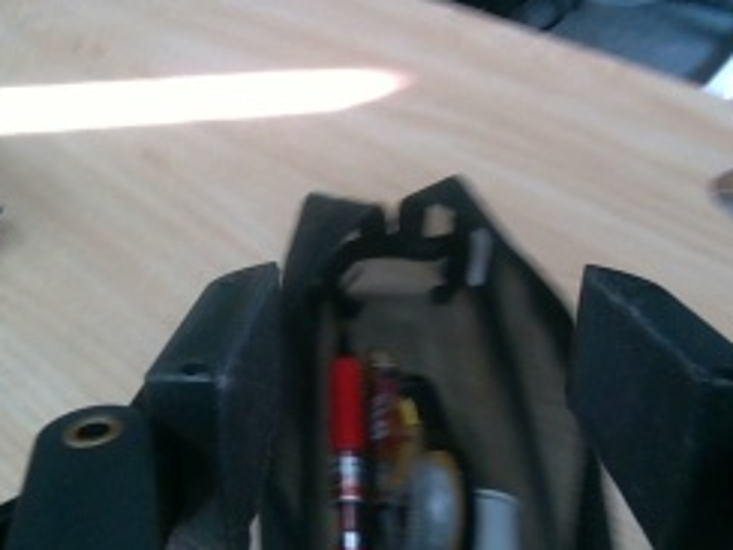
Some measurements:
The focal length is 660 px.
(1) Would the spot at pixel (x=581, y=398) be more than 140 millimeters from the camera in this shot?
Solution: no
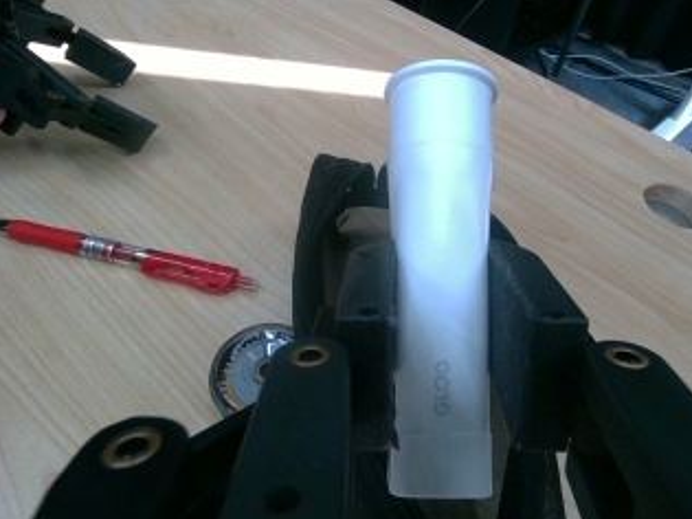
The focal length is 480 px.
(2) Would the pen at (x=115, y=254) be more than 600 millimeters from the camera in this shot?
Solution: no
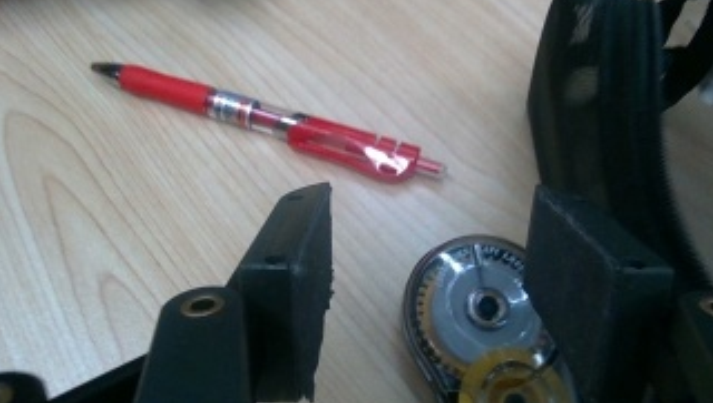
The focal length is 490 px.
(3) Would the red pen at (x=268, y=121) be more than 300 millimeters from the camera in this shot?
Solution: no
